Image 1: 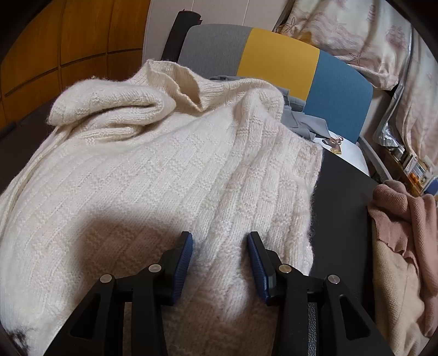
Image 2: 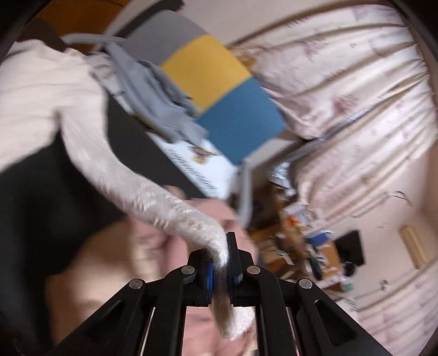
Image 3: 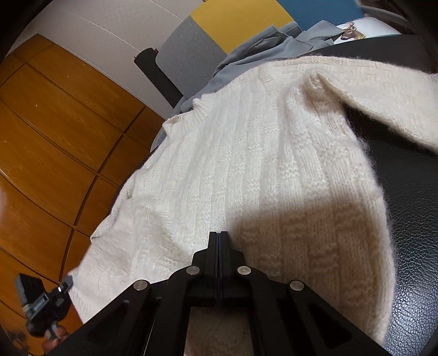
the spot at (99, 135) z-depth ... 95.5 cm
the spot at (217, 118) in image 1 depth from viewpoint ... 18.5 cm
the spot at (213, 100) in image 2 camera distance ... 81.0 cm
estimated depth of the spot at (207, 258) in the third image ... 9.6 cm
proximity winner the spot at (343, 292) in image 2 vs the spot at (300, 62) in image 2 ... The spot at (300, 62) in image 2
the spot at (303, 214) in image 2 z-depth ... 118.8 cm
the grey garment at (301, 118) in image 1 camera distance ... 61.6 cm
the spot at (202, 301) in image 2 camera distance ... 6.8 cm
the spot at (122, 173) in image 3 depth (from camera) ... 107.3 cm
